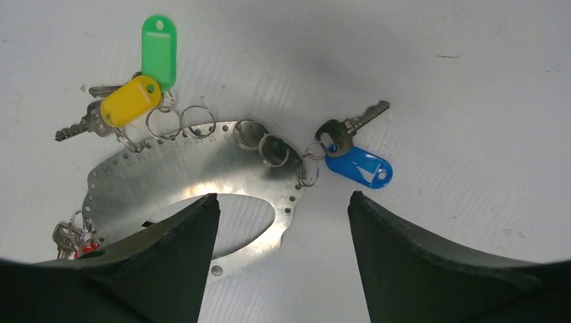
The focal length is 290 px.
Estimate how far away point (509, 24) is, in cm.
17.5
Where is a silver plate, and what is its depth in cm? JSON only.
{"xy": [183, 168], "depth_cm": 21.3}
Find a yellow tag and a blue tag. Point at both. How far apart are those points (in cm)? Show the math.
Yellow tag: at (135, 97), depth: about 19.7 cm
Blue tag: at (361, 166), depth: about 20.1 cm
Offset across the image: about 16.2 cm
Depth offset = 20.1 - 19.7 = 0.4 cm
Distance = sqrt(offset across the image^2 + depth offset^2) = sqrt(16.2^2 + 0.4^2) = 16.2 cm
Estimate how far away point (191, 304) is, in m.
0.108
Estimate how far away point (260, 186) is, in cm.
21.2
